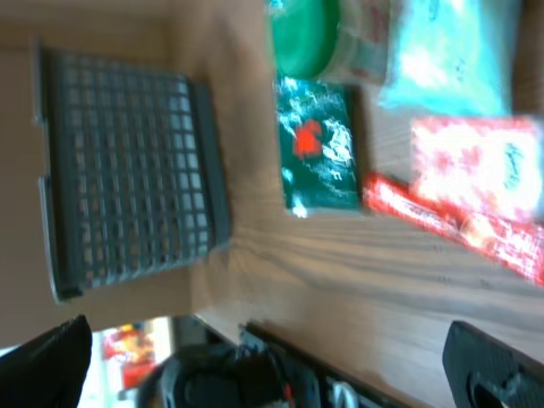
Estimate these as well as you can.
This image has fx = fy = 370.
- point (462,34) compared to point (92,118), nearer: Point (462,34).
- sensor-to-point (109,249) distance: 53.5cm.
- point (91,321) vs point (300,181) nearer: Point (300,181).
